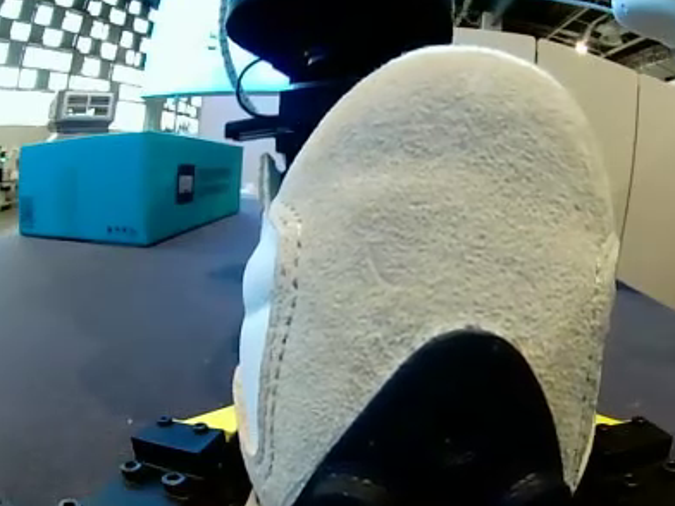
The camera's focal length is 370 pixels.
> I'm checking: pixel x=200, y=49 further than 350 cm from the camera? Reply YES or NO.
NO
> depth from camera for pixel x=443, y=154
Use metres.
That's 0.059 m.
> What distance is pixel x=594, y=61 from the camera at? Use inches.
It's roughly 66.6 in from the lens.
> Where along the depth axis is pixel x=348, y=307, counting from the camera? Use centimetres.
Maybe 6.0 cm.
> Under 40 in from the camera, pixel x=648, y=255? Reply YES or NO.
NO
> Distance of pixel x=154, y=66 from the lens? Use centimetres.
141.5 cm or so.
